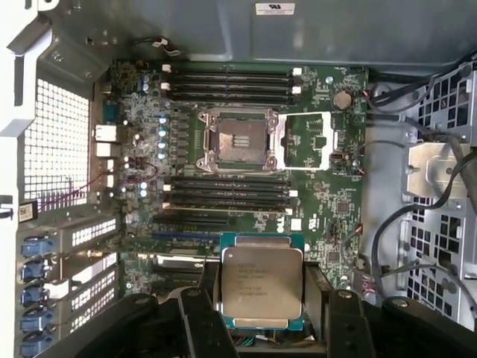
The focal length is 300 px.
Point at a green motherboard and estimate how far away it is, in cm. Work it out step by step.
Position in the image: (235, 147)
Endpoints: (121, 177), (361, 181)
Size in pixels = sqrt((361 - 121)^2 + (181 - 177)^2) = 240 px
Physical size ≈ 28.3 cm
Distance = focal length * physical size / size in pixels = 300 * 28.3 / 240 = 35.4 cm
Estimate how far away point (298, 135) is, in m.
0.342
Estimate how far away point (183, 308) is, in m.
0.100
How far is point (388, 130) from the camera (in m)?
0.353
